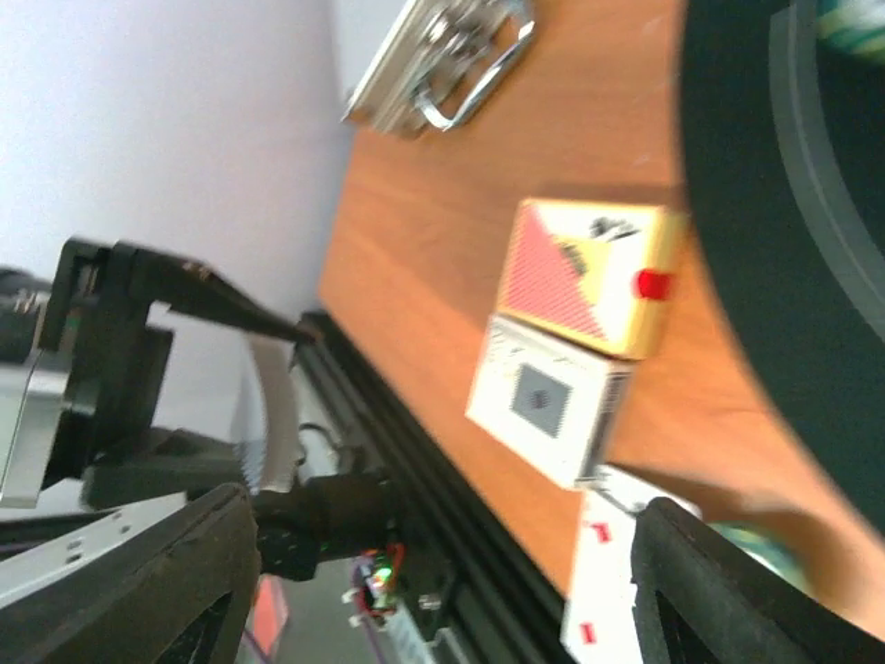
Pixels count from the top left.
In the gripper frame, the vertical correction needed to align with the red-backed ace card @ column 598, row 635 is 17cm down.
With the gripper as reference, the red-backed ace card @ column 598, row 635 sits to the right.
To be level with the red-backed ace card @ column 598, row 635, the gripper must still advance 10cm.
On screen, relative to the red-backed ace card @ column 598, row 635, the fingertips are higher.
